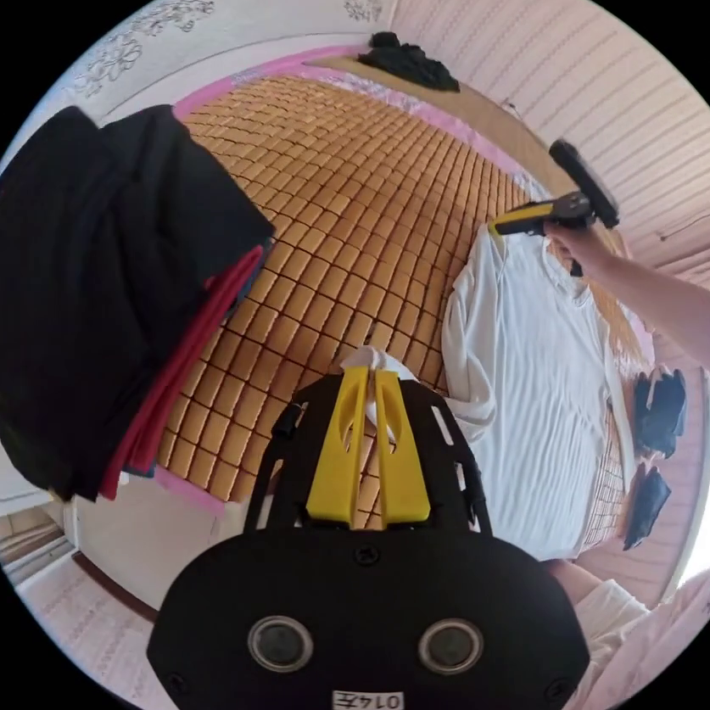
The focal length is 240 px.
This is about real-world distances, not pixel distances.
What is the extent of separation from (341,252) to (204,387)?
0.200 meters

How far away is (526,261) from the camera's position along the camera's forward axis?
1.107ft

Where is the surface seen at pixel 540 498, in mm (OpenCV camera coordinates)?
(293, 228, 261)

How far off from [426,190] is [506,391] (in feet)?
1.056

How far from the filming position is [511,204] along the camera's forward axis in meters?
0.374

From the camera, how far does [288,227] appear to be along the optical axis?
0.250 meters

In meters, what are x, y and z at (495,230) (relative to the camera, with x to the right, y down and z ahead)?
(0.216, -0.200, 0.304)

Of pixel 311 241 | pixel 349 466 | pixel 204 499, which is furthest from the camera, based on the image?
pixel 311 241

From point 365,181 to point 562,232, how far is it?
27.8cm

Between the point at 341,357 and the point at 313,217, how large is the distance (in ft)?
0.569

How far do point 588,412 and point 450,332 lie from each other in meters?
0.403

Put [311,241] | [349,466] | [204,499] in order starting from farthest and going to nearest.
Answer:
1. [311,241]
2. [204,499]
3. [349,466]

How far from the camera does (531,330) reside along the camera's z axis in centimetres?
31.1

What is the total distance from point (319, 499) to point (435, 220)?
358 mm

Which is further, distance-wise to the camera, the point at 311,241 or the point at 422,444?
the point at 311,241

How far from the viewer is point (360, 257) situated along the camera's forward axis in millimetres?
263

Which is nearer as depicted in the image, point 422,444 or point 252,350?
point 422,444

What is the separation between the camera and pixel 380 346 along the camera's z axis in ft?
0.808

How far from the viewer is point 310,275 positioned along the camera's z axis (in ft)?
0.802

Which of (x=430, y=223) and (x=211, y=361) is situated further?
(x=430, y=223)

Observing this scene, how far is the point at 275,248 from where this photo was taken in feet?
0.792

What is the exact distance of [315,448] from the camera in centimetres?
7.6

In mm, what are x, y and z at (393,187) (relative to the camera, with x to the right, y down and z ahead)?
(50, -246, 299)
